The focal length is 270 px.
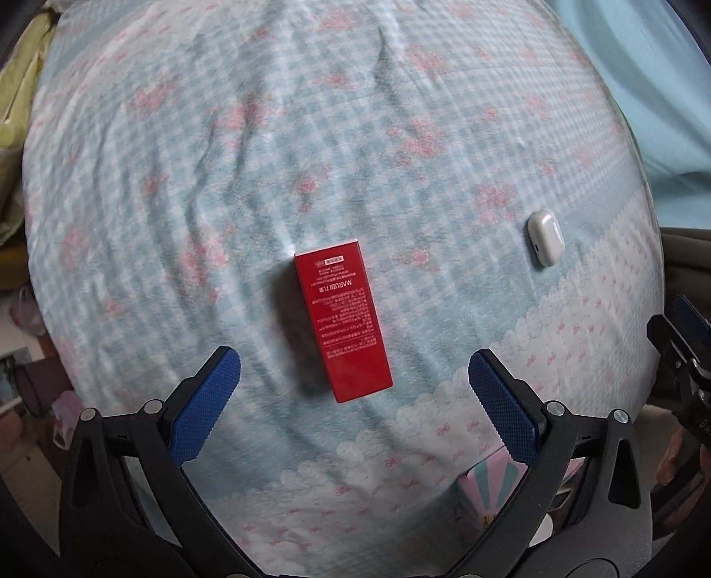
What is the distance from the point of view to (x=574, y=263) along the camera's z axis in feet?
0.844

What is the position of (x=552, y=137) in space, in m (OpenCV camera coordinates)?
(0.246, -0.169, 0.247)

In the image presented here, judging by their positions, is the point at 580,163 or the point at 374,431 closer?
the point at 374,431

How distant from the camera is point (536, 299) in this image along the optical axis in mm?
246

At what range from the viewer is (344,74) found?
0.202 meters

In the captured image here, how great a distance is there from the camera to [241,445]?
7.36 inches

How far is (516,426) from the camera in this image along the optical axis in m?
0.065

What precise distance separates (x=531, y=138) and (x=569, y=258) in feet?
0.488

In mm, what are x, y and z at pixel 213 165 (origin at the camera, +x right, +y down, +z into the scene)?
(-110, -83, 182)

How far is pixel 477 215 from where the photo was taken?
229mm

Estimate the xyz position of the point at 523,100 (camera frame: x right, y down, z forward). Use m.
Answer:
(0.204, -0.209, 0.238)

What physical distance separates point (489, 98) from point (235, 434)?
411mm

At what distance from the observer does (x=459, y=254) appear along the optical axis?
22.6 centimetres

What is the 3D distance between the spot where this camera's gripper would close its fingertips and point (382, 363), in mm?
56

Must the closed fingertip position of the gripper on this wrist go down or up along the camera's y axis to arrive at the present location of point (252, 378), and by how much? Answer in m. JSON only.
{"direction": "down", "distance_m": 0.047}

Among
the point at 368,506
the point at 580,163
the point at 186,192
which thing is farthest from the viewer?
the point at 580,163

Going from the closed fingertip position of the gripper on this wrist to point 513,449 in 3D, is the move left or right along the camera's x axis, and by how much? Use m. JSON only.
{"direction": "right", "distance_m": 0.051}

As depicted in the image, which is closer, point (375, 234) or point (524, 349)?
point (375, 234)

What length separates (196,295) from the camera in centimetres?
18.1

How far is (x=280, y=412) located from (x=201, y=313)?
0.330 ft

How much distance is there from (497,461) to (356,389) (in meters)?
0.230

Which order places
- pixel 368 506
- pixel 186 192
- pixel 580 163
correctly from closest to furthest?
1. pixel 186 192
2. pixel 368 506
3. pixel 580 163

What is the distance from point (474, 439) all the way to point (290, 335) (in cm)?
22.7

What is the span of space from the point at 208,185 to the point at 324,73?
14.1cm

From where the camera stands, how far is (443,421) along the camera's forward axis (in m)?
0.229

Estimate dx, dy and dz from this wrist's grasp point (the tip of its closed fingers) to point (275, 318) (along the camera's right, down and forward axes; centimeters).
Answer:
(-5.9, -0.1, 6.4)
